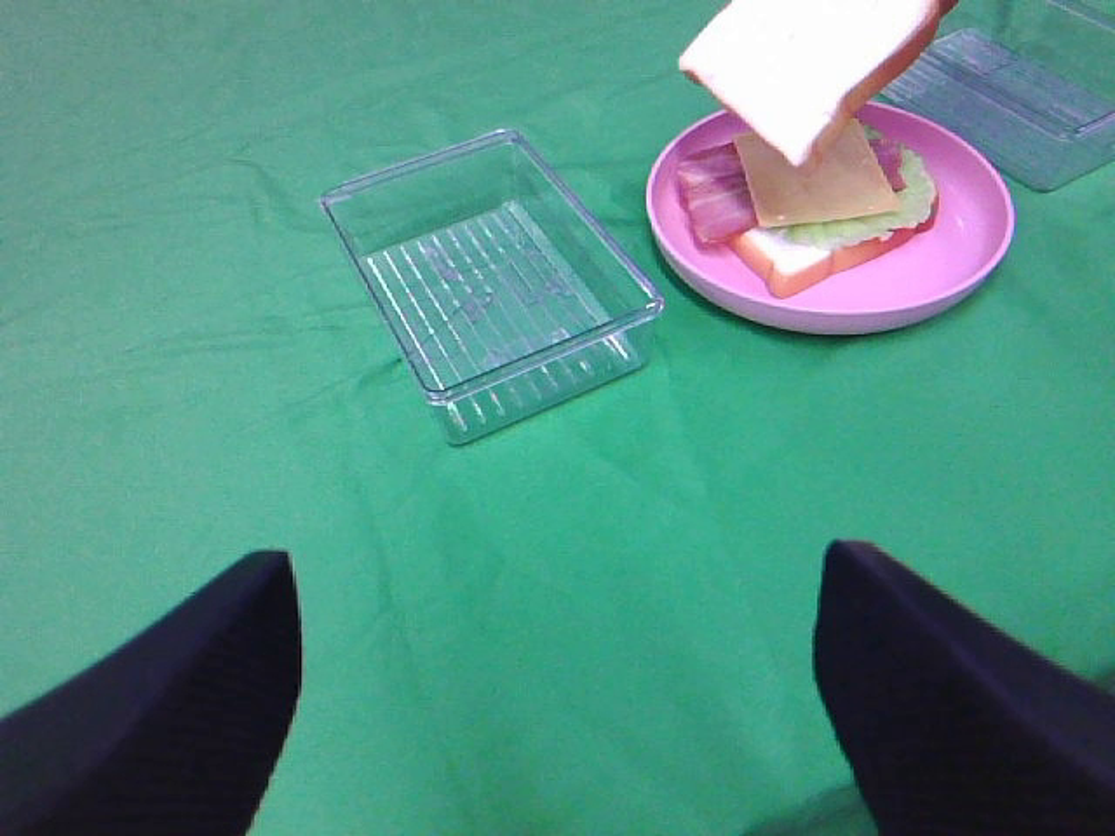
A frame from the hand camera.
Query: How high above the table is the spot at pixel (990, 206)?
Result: 0.9 inches
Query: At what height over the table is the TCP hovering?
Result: 9.7 inches
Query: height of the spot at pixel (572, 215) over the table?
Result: 1.6 inches
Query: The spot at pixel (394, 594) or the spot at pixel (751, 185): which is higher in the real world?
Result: the spot at pixel (751, 185)
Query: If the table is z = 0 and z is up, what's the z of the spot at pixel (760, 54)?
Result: 5.4 inches
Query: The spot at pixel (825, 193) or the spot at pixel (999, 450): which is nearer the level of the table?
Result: the spot at pixel (999, 450)
